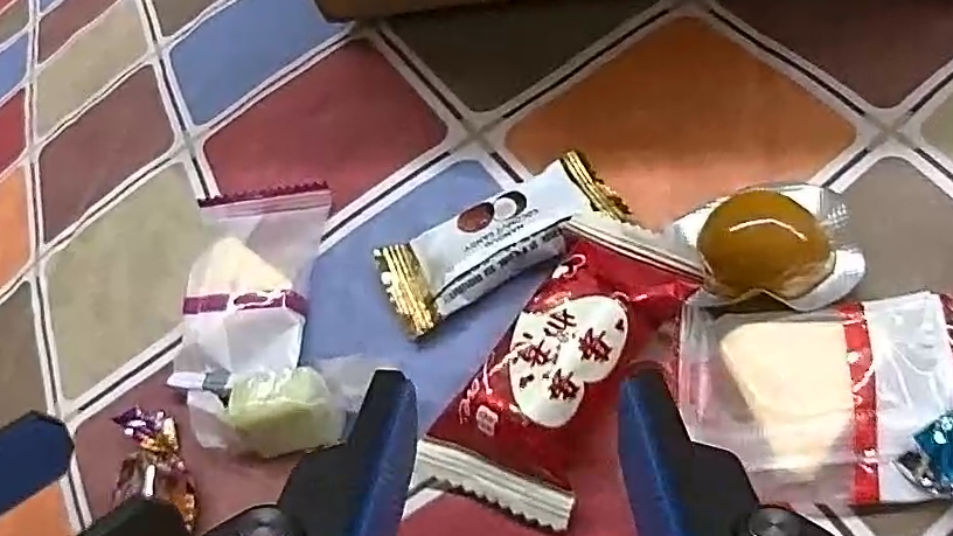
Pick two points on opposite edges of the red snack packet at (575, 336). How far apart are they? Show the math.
True size ≈ 6.3 cm
Edge pixels: (485, 500), (636, 228)
Size in pixels = √((636 - 485)² + (500 - 228)²) = 311 px
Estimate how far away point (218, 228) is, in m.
0.20
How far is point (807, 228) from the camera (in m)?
0.14
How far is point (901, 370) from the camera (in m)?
0.12
